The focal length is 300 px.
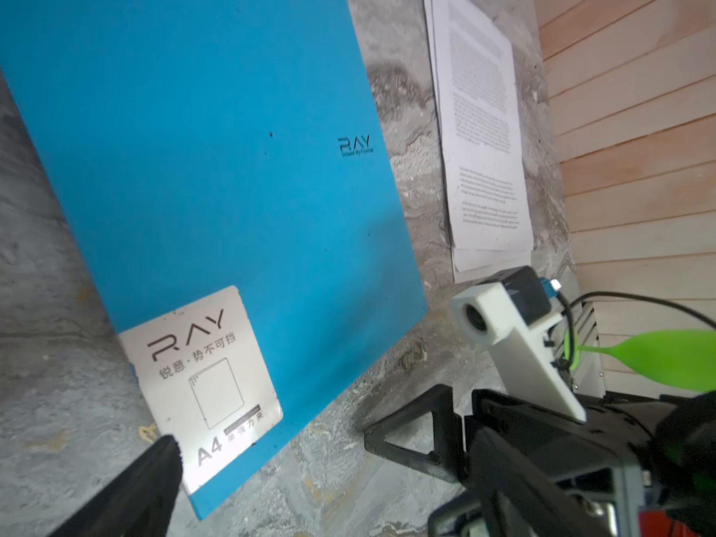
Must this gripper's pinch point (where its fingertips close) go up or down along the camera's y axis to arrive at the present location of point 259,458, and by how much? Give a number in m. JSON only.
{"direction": "down", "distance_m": 0.046}

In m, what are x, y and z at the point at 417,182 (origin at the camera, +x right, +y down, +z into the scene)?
(0.057, -0.080, 0.312)

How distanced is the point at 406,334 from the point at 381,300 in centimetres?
5.5

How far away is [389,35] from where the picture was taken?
0.979 ft

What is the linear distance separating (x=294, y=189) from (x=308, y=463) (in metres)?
0.177

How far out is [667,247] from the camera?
0.602 metres

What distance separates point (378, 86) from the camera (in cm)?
28.1

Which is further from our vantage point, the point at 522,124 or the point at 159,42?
the point at 522,124

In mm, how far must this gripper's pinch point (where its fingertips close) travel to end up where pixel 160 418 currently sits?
87

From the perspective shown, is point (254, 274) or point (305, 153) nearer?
point (254, 274)

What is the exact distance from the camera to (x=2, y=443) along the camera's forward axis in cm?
10.6

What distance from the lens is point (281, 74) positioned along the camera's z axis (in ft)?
0.643

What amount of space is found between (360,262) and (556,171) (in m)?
0.537

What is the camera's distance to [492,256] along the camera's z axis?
0.405 m

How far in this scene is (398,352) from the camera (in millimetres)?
276

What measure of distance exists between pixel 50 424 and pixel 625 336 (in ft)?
2.890

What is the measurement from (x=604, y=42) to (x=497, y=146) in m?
0.349

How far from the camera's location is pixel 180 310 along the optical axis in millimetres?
138

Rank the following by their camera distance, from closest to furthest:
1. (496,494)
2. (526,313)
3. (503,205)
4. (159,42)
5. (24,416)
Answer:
(496,494), (24,416), (159,42), (526,313), (503,205)

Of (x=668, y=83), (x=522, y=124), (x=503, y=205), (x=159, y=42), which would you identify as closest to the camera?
(x=159, y=42)

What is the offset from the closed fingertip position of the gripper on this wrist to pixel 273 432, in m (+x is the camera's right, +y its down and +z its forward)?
(-0.038, 0.035, 0.076)

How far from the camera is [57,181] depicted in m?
0.110

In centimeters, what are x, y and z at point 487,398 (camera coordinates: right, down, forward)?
(9.7, 9.4, 24.1)

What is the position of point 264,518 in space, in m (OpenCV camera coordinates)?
(-0.059, 0.148, 0.180)

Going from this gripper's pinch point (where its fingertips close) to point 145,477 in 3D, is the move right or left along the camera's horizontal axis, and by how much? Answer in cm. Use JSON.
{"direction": "left", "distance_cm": 4.3}

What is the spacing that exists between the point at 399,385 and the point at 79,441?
22.4 centimetres

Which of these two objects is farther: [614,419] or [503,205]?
[503,205]
